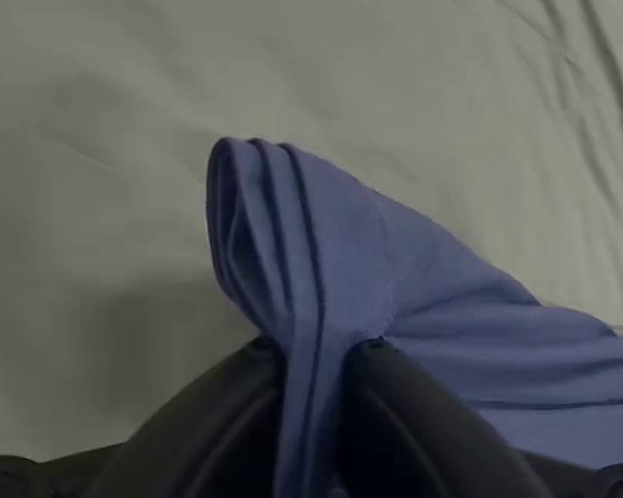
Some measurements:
When the point at 525,107 and the point at 153,77 are compared by camera distance, the farther is the point at 525,107.
The camera is separated from the point at 67,35 by 11 cm.
The estimated depth of the point at 204,324 from the camera is 13 cm.
Checking the point at 573,72 against the point at 39,357, the one with less depth is the point at 39,357.
distance from the point at 204,324 to the point at 153,77 is roughly 8 cm
A straight line from the point at 573,72 to the point at 67,35 would be 33 cm long.
The point at 34,172 sits 11 cm from the camera.
